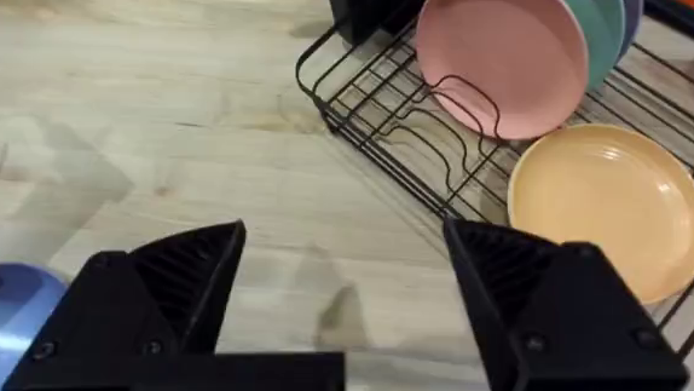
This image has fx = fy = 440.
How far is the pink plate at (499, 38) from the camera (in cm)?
44.0
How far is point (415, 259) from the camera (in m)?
0.45
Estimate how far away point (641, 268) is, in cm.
40.8
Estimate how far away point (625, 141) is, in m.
0.44
